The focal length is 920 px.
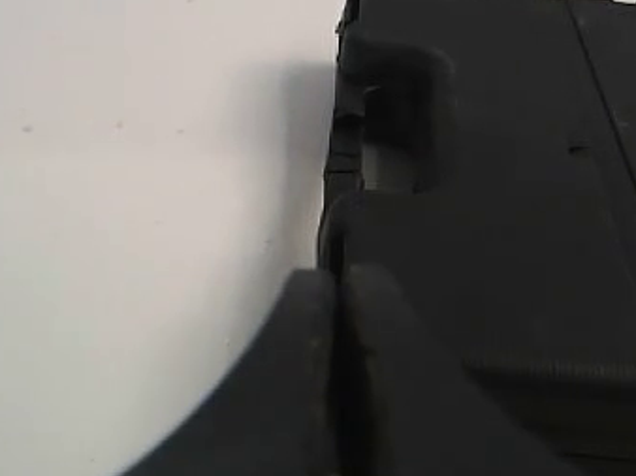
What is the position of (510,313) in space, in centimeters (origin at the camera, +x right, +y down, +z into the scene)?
(5.8, 2.2, 28.3)

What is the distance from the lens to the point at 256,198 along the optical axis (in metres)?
0.412

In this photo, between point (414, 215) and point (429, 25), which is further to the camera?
point (429, 25)

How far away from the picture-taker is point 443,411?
0.274 feet

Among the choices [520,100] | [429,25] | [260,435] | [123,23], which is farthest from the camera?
[123,23]

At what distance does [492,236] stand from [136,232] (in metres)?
0.157

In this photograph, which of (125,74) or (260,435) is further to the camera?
(125,74)

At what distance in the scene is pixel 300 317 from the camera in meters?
0.102

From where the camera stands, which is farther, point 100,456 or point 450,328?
point 100,456

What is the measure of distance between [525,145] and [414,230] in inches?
2.84

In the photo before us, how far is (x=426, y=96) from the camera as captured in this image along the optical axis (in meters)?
0.392

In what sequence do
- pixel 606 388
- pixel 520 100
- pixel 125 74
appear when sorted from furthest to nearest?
pixel 125 74, pixel 520 100, pixel 606 388

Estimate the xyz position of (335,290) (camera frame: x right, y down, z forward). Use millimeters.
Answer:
(2, 6, 109)

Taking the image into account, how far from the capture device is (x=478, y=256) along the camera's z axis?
0.301 meters

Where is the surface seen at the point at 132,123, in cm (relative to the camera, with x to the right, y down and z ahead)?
(-9.0, -5.6, 44.9)

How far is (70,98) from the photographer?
46.1cm

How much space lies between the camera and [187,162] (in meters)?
0.428

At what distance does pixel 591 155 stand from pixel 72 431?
0.689 ft

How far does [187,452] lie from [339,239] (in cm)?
23.2

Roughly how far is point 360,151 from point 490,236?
87 mm

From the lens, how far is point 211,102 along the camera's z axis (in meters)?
0.466

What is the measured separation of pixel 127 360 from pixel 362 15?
19.2cm

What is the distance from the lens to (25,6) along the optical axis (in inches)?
20.79
